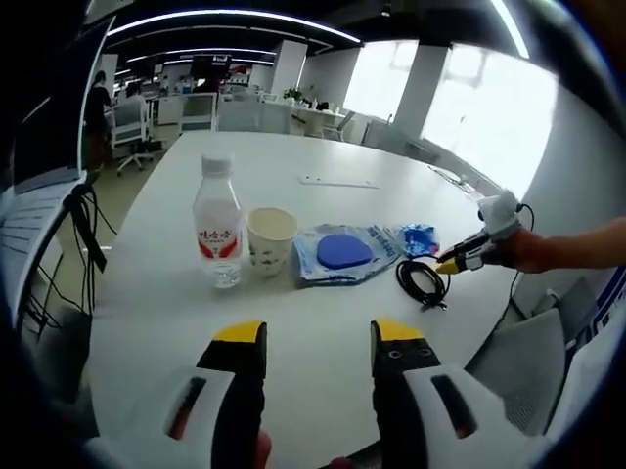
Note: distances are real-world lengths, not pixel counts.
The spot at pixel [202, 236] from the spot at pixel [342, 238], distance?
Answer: 0.260m.
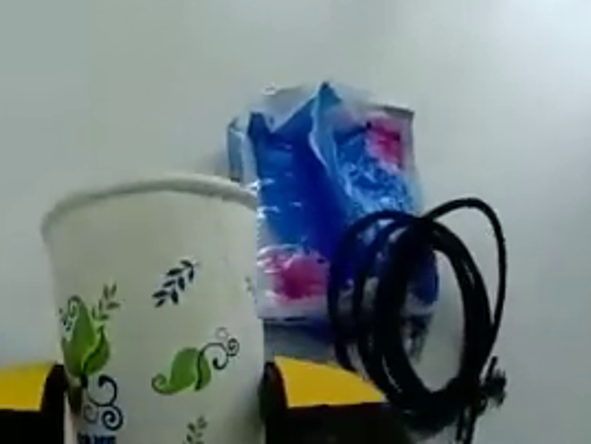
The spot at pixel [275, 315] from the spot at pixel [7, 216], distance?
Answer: 0.158m.
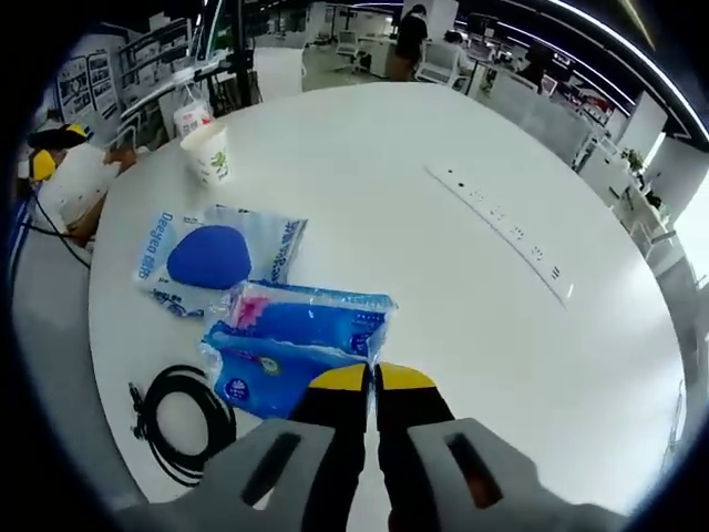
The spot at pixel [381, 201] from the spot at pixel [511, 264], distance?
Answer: 0.188m.
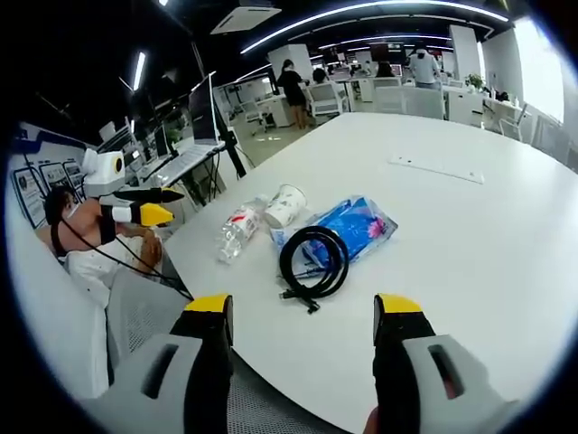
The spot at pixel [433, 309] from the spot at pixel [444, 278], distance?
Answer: 0.057m.
